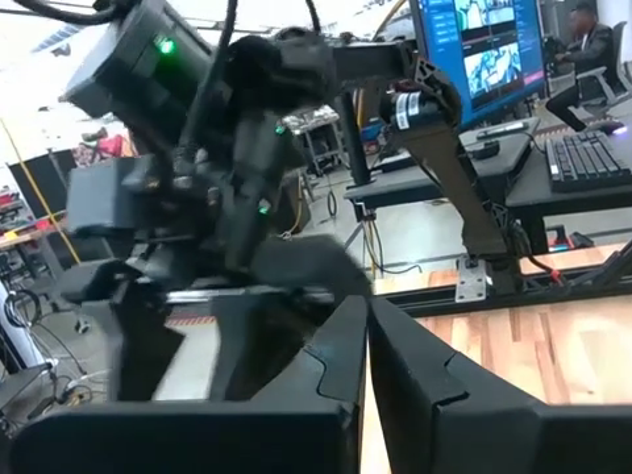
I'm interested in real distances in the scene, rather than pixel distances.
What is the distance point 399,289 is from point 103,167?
716 millimetres

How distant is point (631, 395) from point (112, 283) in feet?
1.73

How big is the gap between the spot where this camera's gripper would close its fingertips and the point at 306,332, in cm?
10.4

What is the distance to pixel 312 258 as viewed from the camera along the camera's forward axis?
0.19 metres

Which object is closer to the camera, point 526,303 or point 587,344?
point 587,344

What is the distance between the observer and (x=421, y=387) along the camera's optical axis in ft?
0.21

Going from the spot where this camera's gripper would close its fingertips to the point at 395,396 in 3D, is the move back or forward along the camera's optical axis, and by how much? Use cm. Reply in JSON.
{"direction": "back", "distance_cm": 3.2}

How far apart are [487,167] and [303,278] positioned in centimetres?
95.4

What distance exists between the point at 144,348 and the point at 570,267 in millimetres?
710

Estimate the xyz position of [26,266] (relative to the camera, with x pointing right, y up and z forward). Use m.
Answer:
(-2.475, -0.254, 3.687)

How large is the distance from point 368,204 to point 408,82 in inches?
29.53

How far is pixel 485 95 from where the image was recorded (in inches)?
42.19

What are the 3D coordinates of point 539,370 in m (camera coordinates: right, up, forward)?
(0.285, -0.171, 0.532)

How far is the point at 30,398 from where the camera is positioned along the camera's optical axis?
2843 millimetres

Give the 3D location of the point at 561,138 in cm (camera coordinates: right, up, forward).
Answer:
(70.4, 28.1, 119.8)

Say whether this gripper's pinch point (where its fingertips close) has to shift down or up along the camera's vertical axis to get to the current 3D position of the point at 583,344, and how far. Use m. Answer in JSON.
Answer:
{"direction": "down", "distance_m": 0.122}

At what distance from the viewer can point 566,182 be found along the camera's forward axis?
0.89 metres

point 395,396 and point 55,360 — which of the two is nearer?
point 395,396

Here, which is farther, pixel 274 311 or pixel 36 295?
pixel 36 295

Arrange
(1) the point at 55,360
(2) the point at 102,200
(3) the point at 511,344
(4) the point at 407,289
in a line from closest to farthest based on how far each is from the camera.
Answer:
(2) the point at 102,200
(3) the point at 511,344
(4) the point at 407,289
(1) the point at 55,360

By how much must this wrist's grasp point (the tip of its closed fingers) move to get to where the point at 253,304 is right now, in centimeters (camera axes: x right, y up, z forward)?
(-4.1, -1.1, 8.4)

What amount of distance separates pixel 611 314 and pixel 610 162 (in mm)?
471

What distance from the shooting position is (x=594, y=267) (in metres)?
0.68

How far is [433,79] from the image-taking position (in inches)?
18.06

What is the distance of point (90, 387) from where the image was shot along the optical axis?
9.182 feet

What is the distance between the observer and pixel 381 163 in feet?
4.40

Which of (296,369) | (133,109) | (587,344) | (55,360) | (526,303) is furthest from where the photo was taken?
(55,360)
